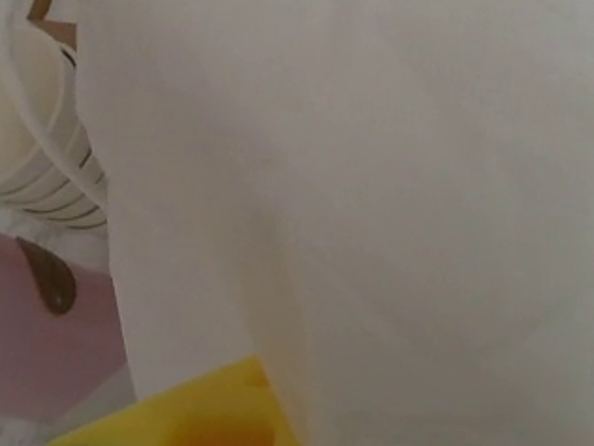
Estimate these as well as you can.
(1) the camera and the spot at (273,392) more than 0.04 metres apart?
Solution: Yes.
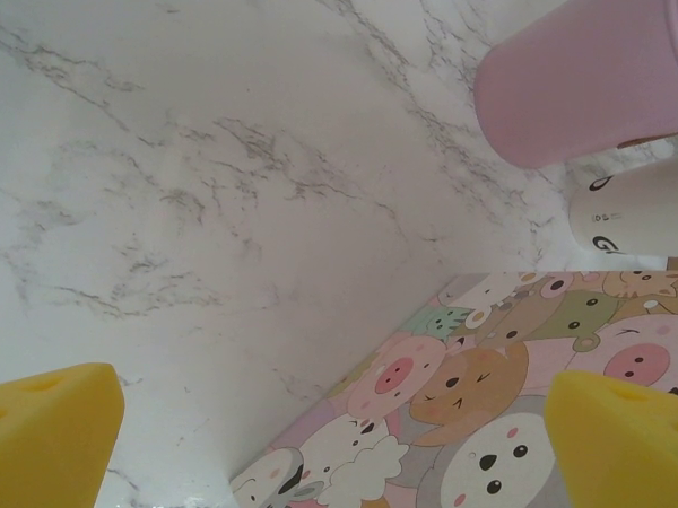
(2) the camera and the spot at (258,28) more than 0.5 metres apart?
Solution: No.
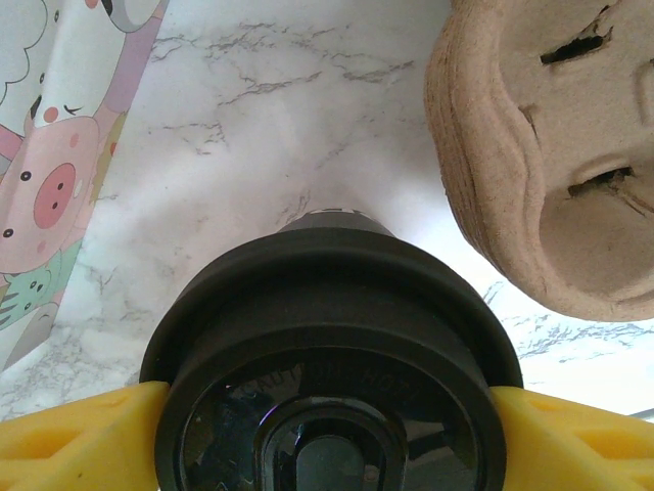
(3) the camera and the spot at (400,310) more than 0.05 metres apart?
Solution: Yes.
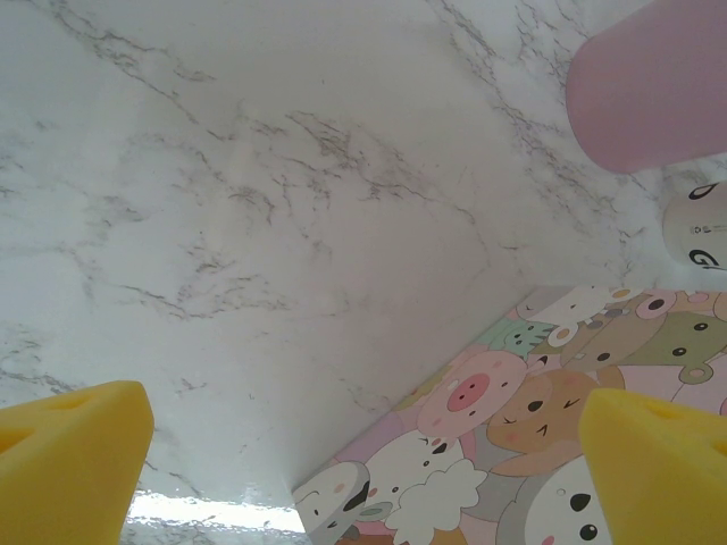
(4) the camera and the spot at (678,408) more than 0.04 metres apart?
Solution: Yes.
